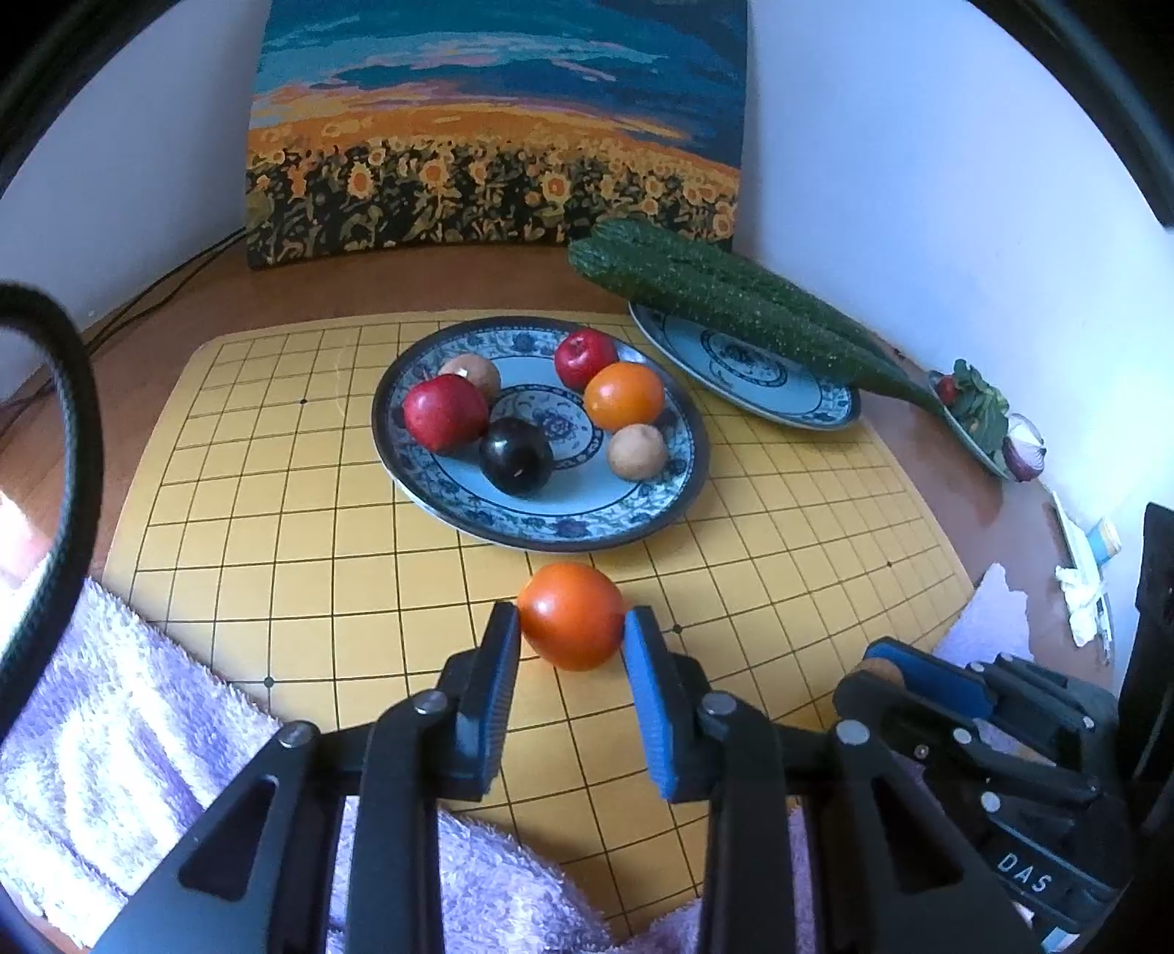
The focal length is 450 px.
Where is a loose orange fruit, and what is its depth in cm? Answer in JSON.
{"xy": [573, 613], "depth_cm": 11.8}
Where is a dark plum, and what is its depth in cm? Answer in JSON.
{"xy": [516, 456], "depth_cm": 15.6}
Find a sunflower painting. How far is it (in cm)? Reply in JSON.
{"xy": [500, 133], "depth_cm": 28.7}
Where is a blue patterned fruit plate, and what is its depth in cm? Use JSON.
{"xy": [544, 514], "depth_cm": 16.8}
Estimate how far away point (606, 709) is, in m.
0.131
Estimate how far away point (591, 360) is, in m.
0.198
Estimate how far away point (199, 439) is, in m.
0.161
